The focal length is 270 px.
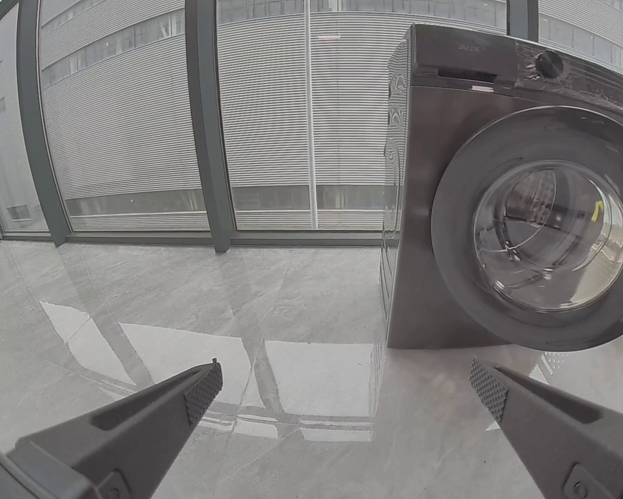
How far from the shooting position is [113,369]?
72.5 centimetres

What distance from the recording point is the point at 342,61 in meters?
1.002

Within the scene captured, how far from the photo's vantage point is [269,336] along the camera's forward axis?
2.797 feet

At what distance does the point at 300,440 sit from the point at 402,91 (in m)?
0.812

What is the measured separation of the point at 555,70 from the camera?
0.316 m

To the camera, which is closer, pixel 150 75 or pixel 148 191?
pixel 150 75

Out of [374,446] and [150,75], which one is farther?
[150,75]

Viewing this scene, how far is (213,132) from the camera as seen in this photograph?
1.158 meters

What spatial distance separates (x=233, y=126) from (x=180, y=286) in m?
0.796

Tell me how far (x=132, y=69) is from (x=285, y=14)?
865 mm

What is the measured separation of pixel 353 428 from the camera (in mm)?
562

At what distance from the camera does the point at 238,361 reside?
0.767 metres

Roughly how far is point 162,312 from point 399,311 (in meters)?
0.882

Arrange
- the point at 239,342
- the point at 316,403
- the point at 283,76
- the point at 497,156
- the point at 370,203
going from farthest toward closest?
the point at 370,203 > the point at 283,76 > the point at 239,342 > the point at 316,403 > the point at 497,156

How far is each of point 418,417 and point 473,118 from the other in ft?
2.269

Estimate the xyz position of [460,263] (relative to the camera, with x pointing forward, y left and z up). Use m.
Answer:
(0.523, -0.325, -0.034)

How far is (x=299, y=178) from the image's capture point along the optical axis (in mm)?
1308

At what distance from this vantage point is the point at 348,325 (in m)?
0.877

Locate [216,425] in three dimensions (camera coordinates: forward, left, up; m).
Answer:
(0.585, 0.247, -0.443)

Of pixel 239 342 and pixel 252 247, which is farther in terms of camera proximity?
pixel 252 247

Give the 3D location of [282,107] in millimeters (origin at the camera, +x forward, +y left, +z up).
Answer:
(1142, 147, 663)

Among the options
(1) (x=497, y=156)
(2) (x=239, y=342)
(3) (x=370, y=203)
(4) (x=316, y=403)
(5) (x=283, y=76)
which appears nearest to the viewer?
(1) (x=497, y=156)

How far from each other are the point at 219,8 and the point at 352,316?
1.484 metres
